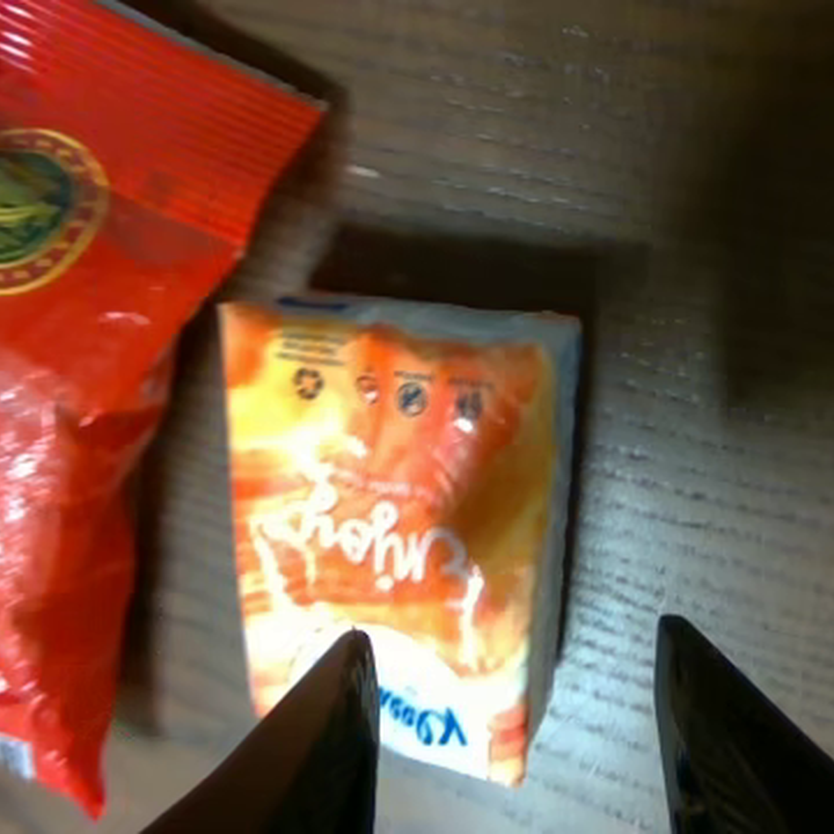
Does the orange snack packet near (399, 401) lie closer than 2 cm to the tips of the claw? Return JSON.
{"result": false}
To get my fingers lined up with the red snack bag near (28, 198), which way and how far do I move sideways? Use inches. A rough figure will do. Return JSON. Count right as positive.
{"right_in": -3}
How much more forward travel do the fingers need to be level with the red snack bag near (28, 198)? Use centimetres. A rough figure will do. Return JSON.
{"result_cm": 4}
